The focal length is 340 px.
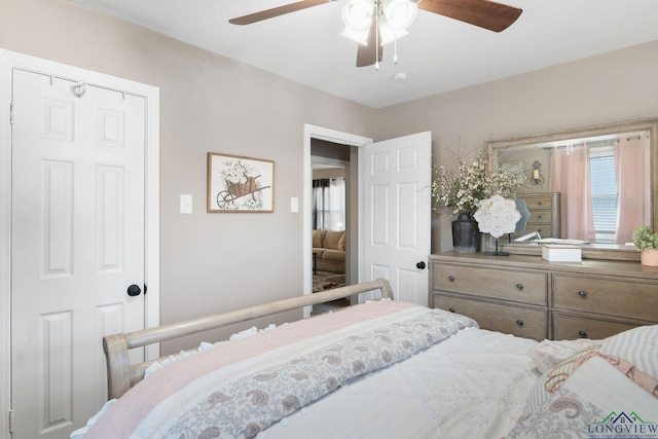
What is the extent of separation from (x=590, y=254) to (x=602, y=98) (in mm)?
1105

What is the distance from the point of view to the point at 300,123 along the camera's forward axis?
295cm

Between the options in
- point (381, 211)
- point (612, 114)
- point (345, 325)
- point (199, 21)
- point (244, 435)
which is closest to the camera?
point (244, 435)

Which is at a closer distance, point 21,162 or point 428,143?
point 21,162

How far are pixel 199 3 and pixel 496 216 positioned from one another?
2.38 metres

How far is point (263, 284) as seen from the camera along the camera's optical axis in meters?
2.69

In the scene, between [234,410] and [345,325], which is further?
[345,325]

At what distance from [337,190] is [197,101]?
5.69 meters

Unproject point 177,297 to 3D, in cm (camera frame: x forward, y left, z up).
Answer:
(221, 97, -50)

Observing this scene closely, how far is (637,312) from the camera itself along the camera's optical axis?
1916mm

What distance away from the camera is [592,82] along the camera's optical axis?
2.46 m

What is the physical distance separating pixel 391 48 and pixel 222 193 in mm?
1529

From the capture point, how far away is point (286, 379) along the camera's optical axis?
1035 millimetres

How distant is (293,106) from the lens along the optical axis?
290cm

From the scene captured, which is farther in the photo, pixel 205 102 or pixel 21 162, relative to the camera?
pixel 205 102

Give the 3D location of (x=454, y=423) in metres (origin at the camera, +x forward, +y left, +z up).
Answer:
(0.95, -0.35, -0.56)

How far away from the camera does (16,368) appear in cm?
166

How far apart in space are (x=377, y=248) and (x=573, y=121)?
185cm

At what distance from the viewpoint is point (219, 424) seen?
2.84ft

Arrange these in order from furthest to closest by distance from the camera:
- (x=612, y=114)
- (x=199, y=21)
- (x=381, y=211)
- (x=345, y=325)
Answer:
(x=381, y=211), (x=612, y=114), (x=199, y=21), (x=345, y=325)

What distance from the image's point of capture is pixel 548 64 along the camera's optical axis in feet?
8.50

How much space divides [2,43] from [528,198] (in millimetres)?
3380

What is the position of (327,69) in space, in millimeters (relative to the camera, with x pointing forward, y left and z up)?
(2686, 12, 1169)
